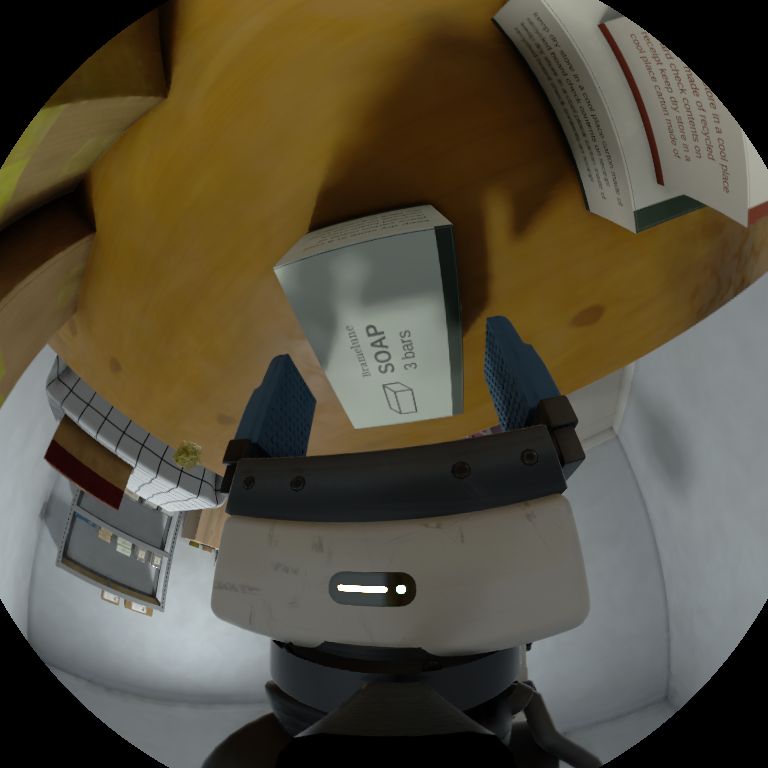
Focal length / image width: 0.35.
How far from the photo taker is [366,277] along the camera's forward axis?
0.10m

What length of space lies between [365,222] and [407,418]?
12.1cm

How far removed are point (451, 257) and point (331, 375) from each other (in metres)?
0.09

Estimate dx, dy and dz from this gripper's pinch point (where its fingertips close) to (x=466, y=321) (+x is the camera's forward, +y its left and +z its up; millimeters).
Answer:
(56, -58, 36)

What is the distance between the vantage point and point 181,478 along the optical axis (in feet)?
1.67

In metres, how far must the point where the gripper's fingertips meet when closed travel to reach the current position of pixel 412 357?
0.01

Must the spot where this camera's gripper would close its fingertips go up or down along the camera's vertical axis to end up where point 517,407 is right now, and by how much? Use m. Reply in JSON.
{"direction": "down", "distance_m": 0.018}

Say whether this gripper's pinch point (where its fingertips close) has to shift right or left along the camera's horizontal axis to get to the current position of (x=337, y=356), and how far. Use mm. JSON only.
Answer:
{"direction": "left", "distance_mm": 27}

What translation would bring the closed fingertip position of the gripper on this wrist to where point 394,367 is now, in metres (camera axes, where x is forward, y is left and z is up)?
(0.009, -0.002, -0.002)

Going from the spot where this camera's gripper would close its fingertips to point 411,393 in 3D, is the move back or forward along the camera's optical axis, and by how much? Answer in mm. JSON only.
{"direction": "forward", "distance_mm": 24}

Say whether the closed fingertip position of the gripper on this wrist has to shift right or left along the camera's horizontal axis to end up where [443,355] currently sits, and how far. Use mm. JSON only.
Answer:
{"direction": "right", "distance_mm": 27}

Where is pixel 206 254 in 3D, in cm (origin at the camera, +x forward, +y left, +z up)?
(14.1, 12.4, 9.0)

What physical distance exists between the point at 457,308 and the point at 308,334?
7.1cm

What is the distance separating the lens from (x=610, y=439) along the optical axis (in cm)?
167.6

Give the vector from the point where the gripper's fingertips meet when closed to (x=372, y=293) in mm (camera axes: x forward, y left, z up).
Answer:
(-23, 8, 28)

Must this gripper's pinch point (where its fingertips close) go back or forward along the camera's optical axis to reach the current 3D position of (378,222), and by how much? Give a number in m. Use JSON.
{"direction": "back", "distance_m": 0.022}

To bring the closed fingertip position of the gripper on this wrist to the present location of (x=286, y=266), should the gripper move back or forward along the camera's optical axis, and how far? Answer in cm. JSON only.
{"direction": "back", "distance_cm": 3.3}

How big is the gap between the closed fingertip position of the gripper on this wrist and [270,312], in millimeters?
109

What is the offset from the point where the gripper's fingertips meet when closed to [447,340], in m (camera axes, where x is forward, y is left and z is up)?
(-0.005, -0.028, 0.011)

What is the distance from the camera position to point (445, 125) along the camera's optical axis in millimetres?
91
